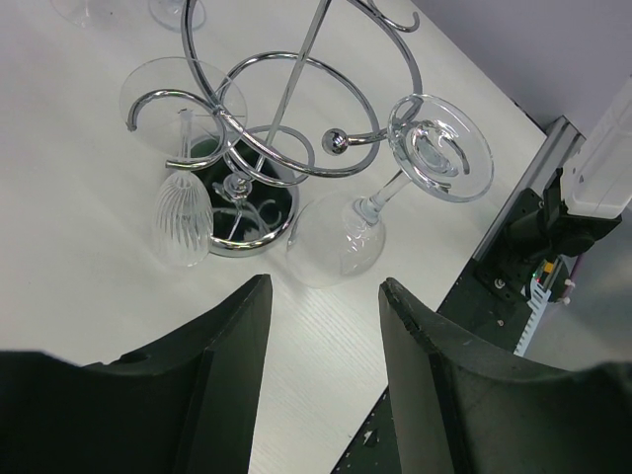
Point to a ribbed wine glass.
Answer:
(185,211)

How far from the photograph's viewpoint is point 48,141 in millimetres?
388

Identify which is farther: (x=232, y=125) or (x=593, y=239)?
(x=593, y=239)

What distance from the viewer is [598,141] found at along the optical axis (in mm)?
350

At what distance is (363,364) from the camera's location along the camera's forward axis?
42.6 cm

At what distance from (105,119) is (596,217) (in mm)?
543

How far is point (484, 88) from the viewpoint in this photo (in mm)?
660

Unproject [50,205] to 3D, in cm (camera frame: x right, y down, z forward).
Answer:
(-26.2, -3.1, 37.0)

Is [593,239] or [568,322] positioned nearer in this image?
[593,239]

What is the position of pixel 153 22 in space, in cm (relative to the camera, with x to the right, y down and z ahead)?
(-20.9, -26.9, 47.6)

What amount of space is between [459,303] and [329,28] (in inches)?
17.42

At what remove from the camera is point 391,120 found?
20.5 cm

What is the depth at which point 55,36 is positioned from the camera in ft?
1.40

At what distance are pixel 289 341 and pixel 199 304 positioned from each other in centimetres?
10.0

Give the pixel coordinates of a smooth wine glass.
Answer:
(341,248)

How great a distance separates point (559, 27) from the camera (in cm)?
61.4

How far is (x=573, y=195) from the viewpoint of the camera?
1.316 ft

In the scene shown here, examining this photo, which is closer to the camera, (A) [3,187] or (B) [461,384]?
(B) [461,384]

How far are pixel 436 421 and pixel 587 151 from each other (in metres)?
0.40
